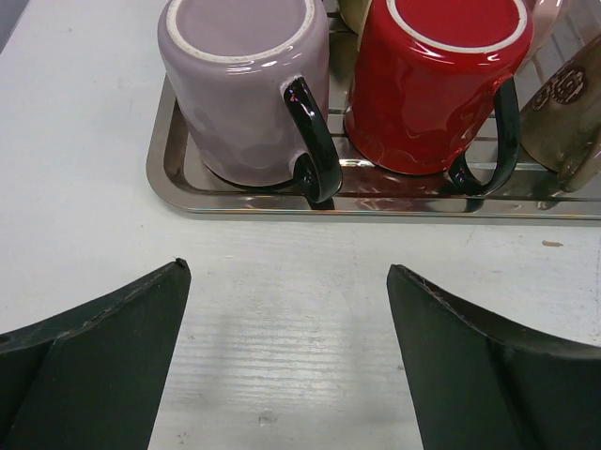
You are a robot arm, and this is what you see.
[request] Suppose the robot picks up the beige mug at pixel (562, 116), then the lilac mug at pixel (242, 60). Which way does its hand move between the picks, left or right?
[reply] left
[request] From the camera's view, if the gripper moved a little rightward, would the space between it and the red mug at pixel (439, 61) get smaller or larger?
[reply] smaller
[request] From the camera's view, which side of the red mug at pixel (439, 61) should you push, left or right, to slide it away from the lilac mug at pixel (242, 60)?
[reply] left
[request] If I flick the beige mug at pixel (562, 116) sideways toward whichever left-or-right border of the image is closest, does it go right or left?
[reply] right
